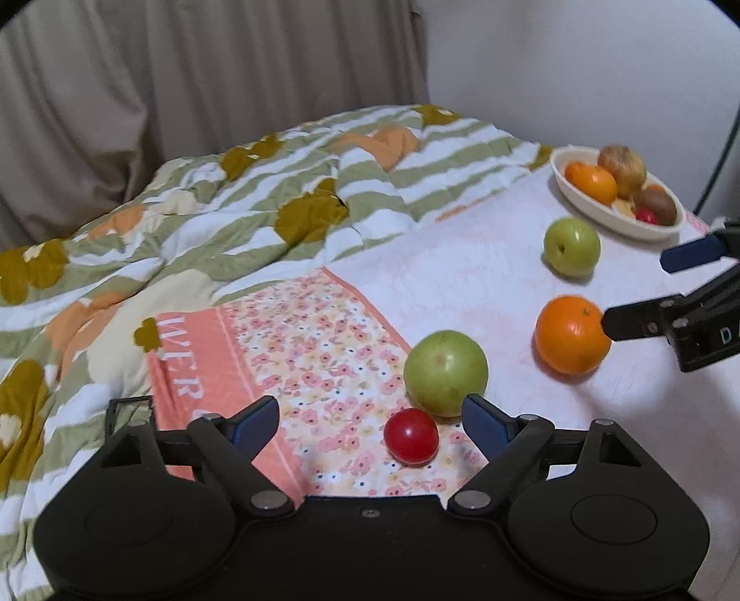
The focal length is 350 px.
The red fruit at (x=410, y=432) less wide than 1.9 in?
Yep.
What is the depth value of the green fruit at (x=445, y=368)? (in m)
~0.189 m.
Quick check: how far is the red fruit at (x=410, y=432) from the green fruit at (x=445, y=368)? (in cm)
~4.1 cm.
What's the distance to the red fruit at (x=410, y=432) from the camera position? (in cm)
~18.7 cm.
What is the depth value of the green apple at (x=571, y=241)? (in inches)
~9.8 in.
